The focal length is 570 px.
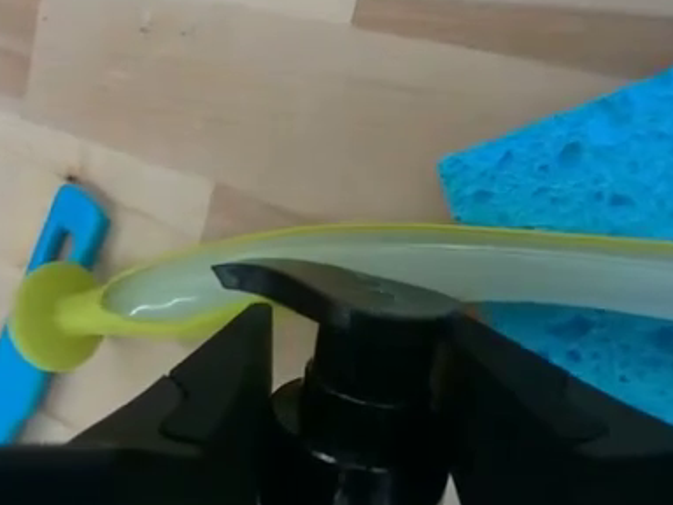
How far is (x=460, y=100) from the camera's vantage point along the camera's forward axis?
12.0cm

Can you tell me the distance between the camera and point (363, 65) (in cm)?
12.7

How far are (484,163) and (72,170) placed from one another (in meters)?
0.119

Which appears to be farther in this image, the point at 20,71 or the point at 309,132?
the point at 20,71

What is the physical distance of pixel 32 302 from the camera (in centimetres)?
14.5

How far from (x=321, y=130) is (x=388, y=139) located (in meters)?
0.016

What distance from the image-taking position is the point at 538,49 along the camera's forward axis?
0.113m

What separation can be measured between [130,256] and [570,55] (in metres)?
0.121

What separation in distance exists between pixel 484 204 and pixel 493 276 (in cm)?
1.8

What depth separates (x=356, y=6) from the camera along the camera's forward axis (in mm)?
126

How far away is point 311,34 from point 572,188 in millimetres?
67

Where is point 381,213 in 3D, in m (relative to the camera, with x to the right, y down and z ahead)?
(0.010, -0.009, 0.130)

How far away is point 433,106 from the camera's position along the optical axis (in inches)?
4.81

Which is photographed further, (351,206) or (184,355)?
(184,355)

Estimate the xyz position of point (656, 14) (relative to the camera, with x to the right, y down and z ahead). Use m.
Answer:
(0.058, -0.043, 0.105)

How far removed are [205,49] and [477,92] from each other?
6.9 cm

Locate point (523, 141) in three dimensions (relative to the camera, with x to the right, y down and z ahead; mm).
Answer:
(36, -22, 112)

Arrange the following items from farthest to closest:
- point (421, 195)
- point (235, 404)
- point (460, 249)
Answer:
point (421, 195), point (460, 249), point (235, 404)

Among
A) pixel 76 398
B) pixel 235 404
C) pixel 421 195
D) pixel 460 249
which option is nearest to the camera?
pixel 235 404

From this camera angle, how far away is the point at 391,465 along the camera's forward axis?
82 millimetres

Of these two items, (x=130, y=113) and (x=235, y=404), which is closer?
(x=235, y=404)

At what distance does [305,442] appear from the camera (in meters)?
0.083

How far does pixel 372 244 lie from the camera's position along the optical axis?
0.112m
